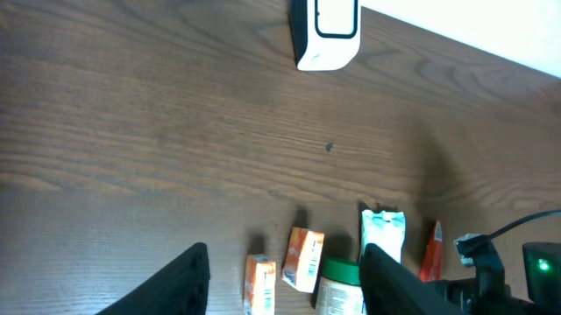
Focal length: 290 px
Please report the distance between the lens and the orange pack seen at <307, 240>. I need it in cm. 36.2 centimetres.
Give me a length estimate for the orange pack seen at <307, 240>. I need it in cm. 7.2 centimetres.
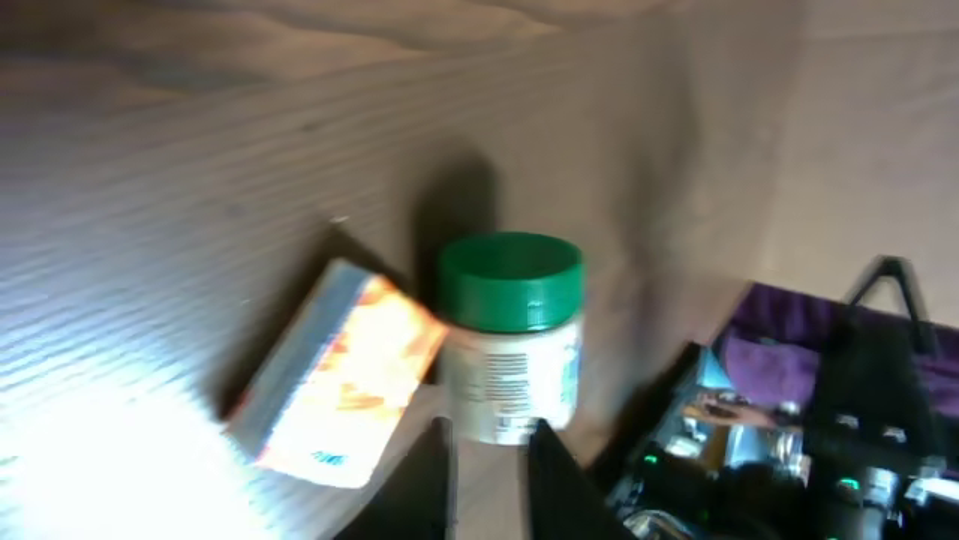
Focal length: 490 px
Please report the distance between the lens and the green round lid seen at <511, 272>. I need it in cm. 19.9 centimetres.
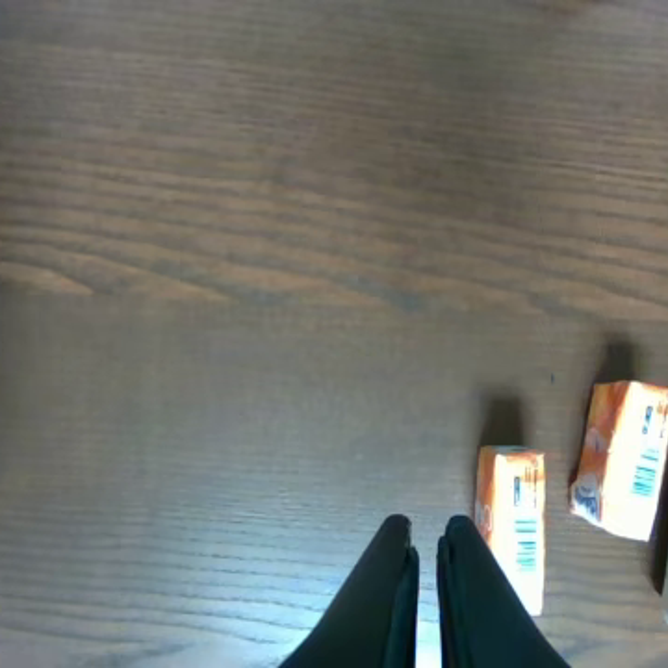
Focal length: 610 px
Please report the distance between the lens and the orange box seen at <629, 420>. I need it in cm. 29.3 centimetres.
